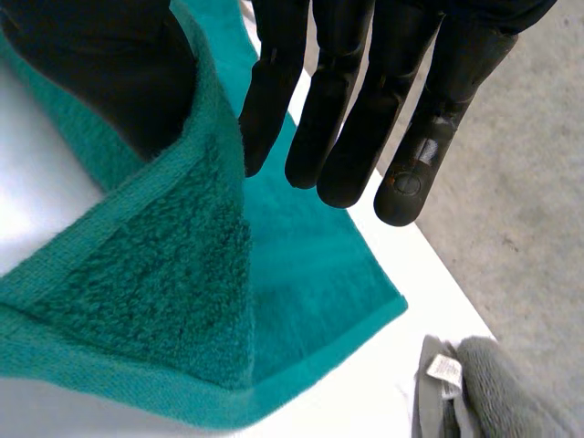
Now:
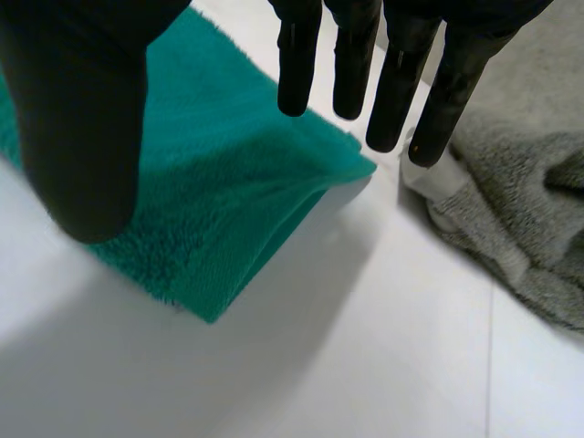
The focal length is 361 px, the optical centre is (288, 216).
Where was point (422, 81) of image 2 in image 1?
[437, 256]
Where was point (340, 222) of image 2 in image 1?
out of view
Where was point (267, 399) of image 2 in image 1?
out of view
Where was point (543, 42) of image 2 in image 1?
[549, 267]
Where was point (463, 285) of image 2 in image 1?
out of view
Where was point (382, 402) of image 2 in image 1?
out of view
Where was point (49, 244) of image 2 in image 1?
out of view
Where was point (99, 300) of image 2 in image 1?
out of view
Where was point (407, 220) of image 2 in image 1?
out of view
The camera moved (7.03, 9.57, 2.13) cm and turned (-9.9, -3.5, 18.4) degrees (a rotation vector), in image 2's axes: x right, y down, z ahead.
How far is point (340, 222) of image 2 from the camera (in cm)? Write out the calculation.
Match in image 1: out of view, so can't triangulate
Depth ≈ 20.6 cm
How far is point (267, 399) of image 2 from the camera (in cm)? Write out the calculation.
Match in image 1: out of view, so can't triangulate
Depth ≈ 12.1 cm
